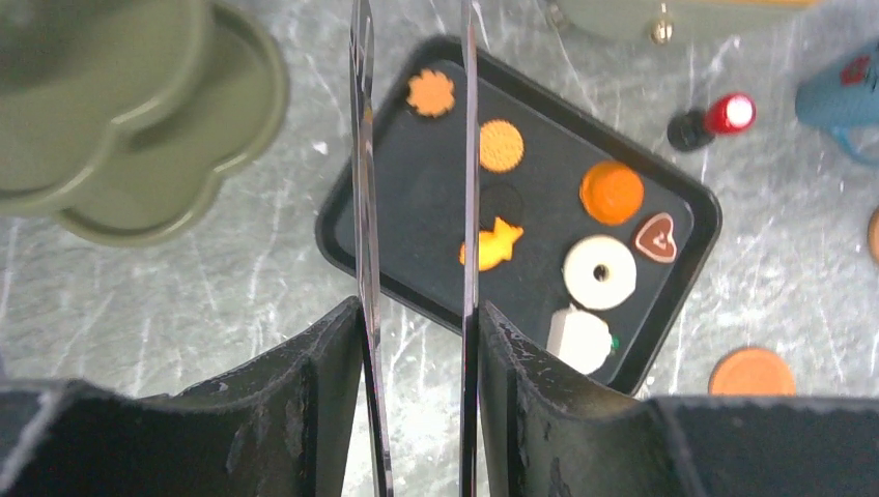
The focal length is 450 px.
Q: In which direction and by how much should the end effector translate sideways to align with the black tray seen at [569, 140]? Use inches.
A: About 5.3 in right.
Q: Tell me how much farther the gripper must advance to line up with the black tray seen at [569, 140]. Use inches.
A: Looks like 11.2 in.
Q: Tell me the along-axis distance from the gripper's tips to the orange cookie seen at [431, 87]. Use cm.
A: Approx. 30.2 cm.
